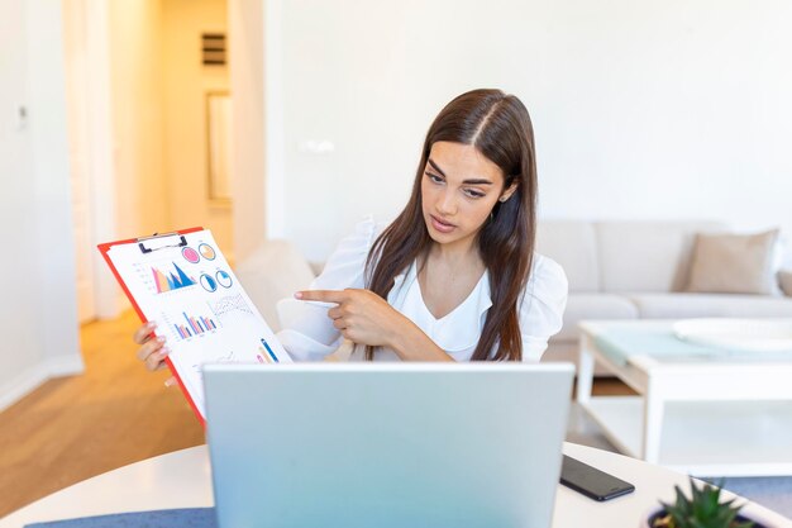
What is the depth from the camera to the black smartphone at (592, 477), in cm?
91.8
